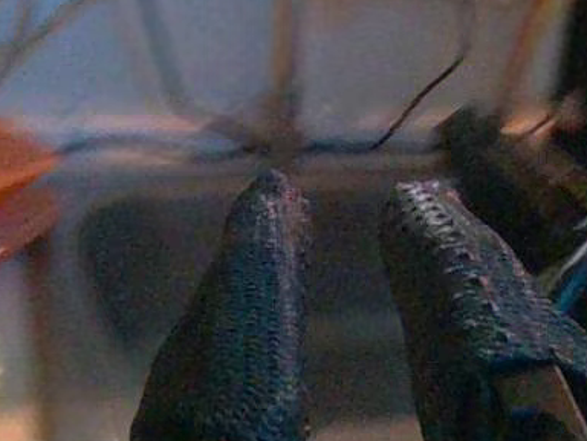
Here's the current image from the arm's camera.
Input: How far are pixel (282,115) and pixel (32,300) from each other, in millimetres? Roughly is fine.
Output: 343 mm
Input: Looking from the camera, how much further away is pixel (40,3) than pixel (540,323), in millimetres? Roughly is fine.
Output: 455 mm
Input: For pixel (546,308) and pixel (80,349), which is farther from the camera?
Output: Pixel (80,349)
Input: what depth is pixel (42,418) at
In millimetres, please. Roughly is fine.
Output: 238 mm
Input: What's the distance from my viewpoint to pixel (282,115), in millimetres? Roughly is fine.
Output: 610 mm
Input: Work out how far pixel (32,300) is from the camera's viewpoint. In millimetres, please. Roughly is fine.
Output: 326 mm
